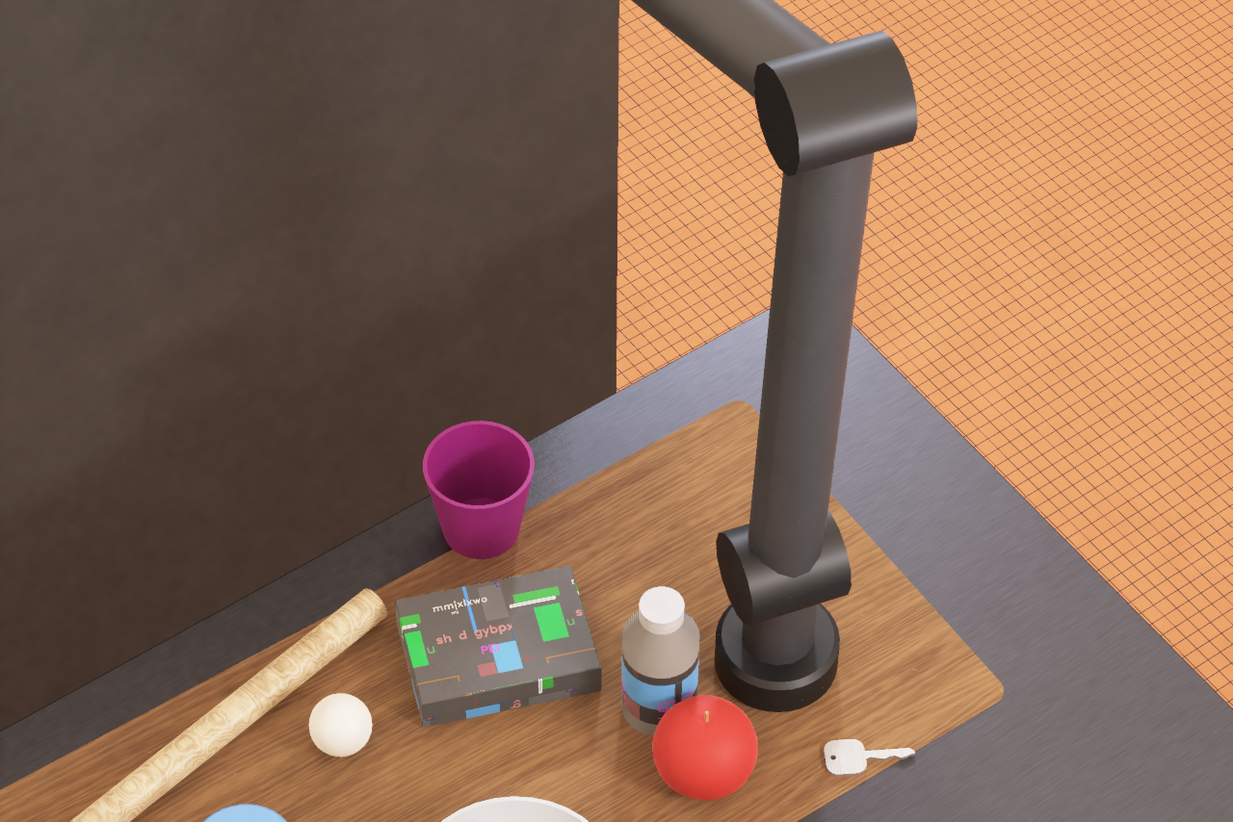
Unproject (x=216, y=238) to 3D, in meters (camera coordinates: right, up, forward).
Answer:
(-0.303, 0.131, 2.484)

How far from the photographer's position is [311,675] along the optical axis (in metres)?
2.27

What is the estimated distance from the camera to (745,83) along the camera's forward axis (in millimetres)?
1845

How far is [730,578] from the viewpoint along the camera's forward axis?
2198 mm

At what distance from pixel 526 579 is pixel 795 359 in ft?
1.29

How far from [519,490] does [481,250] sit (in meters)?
0.46

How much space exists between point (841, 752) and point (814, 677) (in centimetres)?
5.4

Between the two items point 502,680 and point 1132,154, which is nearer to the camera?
point 502,680

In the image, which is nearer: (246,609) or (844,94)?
(844,94)

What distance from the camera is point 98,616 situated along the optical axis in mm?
2717

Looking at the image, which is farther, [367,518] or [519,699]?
[367,518]

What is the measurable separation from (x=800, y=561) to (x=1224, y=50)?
6.097 ft

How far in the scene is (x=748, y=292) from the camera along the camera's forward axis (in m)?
3.60

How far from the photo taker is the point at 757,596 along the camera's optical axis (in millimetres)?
2161

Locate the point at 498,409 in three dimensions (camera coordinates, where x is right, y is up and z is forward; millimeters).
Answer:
(-103, 1, 2874)

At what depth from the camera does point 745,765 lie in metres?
2.19

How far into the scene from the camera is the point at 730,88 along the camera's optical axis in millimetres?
3794
